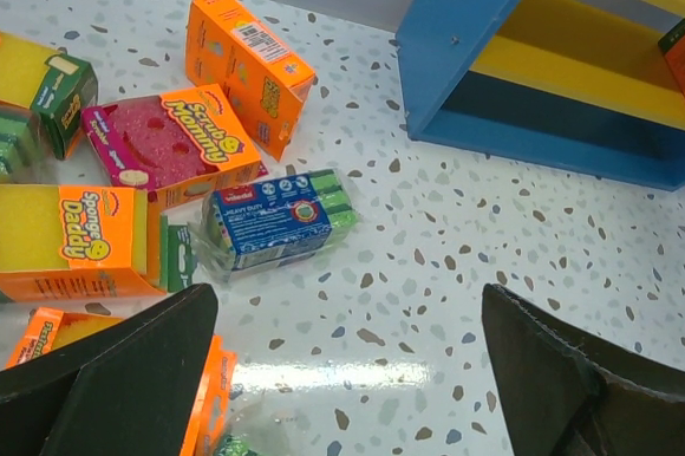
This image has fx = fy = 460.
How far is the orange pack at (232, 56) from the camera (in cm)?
46.6
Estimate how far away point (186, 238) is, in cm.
43.5
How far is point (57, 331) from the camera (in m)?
0.326
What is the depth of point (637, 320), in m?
0.608
